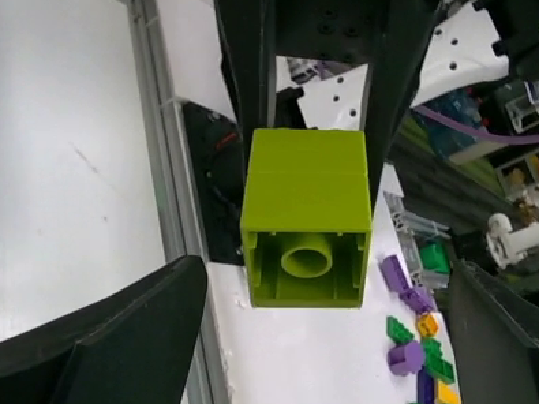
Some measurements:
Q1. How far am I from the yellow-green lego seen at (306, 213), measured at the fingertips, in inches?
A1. 0.9 in

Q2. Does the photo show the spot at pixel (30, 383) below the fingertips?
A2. yes

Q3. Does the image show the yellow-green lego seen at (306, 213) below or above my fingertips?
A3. above

